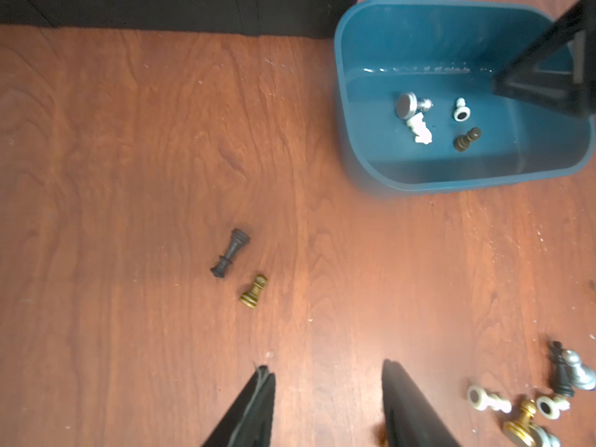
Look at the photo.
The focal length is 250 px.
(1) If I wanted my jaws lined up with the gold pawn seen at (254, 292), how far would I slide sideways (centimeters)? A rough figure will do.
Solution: 7 cm to the left
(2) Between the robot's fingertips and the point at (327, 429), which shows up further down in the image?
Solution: the point at (327, 429)
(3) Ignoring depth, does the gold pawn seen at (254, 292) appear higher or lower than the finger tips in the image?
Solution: higher
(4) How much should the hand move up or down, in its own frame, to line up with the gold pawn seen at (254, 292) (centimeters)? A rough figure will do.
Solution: 6 cm down
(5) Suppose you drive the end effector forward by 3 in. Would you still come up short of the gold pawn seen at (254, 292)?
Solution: yes
